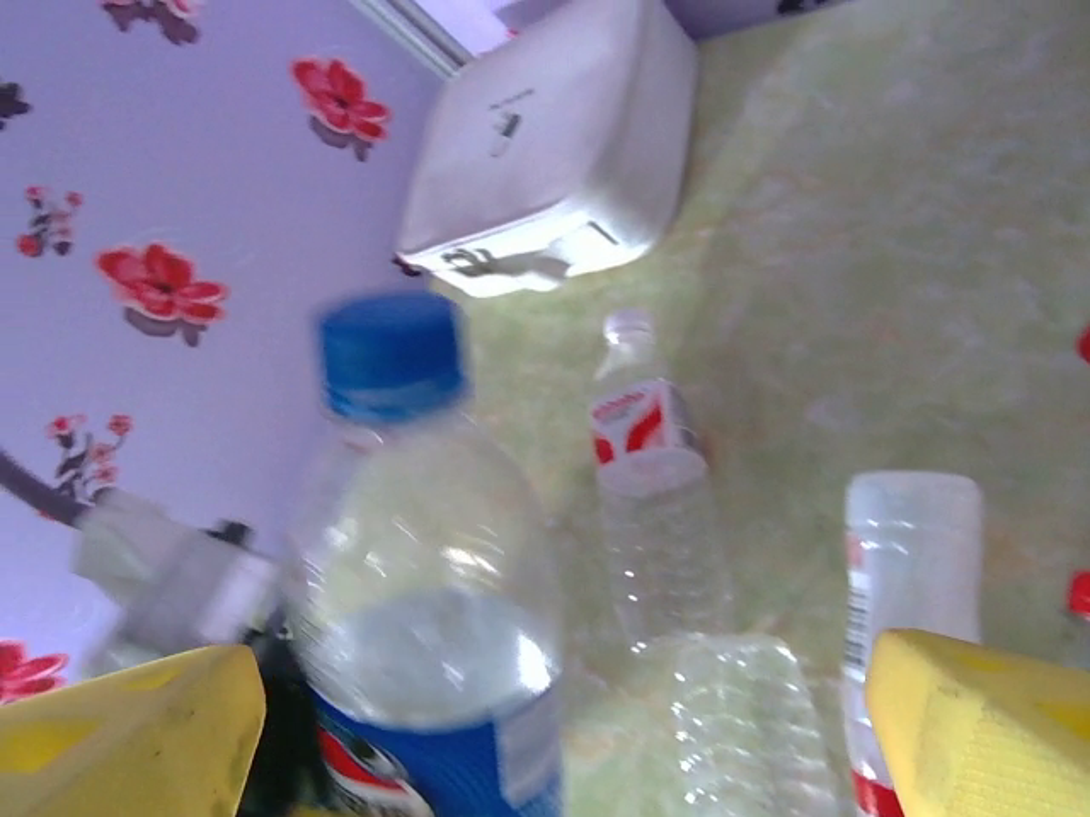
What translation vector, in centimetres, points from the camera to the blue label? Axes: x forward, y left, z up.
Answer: (16.6, 1.4, -9.0)
